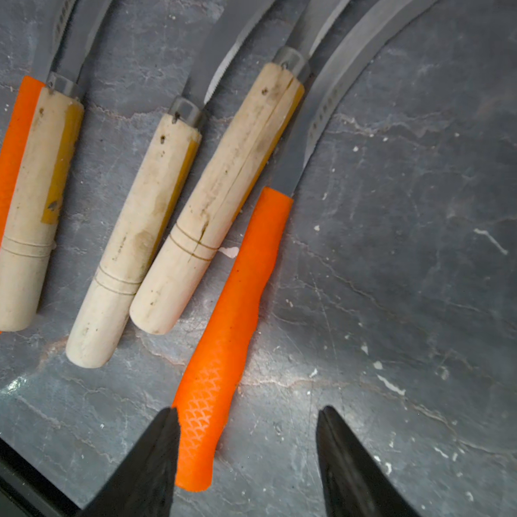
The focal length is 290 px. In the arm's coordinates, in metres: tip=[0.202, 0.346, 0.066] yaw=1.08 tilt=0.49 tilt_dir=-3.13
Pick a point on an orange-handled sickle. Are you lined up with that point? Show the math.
Orange-handled sickle: pixel (214, 372)
Going straight down, the gripper lands at: (277, 360)
Offset right in the image ≈ -0.027 m
Offset up in the image ≈ -0.001 m
Image right, in the arm's axes = (cos(yaw), sin(yaw)) = (cos(1.08), sin(1.08)) = (0.471, 0.882)
Image up, in the arm's axes = (-sin(yaw), cos(yaw)) = (-0.882, 0.471)
Move = offset right · image right + offset up · image up = -0.027 · (0.471, 0.882) + (-0.001) · (-0.882, 0.471) = (-0.012, -0.024) m
Target = tip + move = (0.202, 0.346) + (-0.012, -0.024) = (0.190, 0.322) m
Length of the move = √((-0.012)² + (-0.024)²) = 0.027 m
Lined up (within 0.02 m)? 0.027 ≥ 0.02, so no
